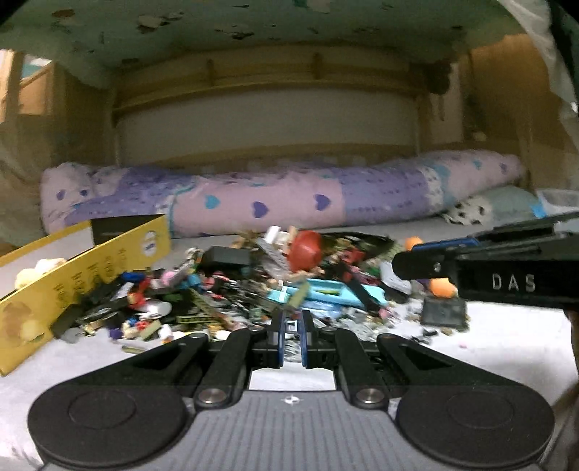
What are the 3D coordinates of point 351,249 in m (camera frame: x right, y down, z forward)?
(0.084, -0.003, 0.377)

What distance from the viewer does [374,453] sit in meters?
0.041

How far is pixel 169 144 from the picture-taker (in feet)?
4.580

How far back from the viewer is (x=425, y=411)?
0.050m

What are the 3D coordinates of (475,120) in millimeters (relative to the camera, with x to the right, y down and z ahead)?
(934, -667, 1019)

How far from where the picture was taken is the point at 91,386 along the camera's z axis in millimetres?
52

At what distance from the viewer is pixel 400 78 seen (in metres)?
1.357

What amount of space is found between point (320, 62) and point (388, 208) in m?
1.128

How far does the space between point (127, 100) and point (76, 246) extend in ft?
3.763

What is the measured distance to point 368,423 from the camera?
51 mm

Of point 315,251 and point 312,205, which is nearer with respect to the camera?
point 315,251

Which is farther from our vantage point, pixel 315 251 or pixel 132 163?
pixel 132 163

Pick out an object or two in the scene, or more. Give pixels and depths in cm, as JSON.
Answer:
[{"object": "bed", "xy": [507, 348], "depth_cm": 21.6}, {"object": "open yellow cardboard box", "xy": [91, 268], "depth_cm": 36.8}]

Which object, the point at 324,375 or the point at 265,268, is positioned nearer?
the point at 324,375

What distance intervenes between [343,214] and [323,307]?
415 millimetres

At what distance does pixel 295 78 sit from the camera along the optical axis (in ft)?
4.345

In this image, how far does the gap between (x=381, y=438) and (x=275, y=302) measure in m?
0.312

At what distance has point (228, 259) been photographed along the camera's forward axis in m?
0.376
